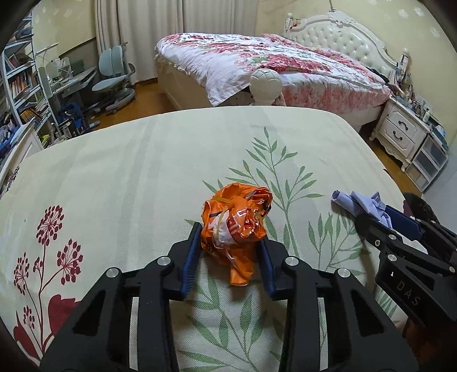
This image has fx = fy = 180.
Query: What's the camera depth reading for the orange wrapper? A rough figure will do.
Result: roughly 4in
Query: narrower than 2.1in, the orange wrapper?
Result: yes
